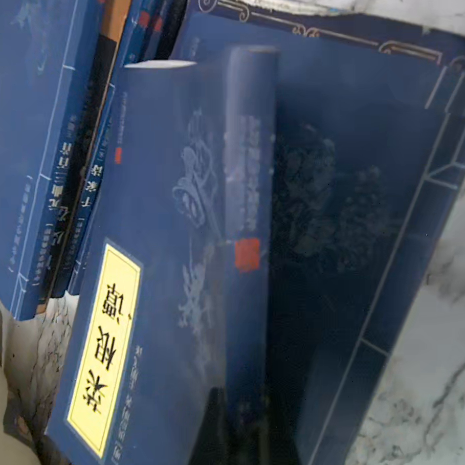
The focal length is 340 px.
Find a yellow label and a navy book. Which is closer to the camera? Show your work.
Yellow label: pixel (118, 286), depth ≈ 13.9 cm
Navy book: pixel (169, 333), depth ≈ 11.4 cm
Comparison: 11.4 < 13.9
Closer to the camera: navy book
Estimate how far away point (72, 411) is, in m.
0.152
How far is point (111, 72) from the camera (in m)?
0.172
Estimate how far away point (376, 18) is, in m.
0.132
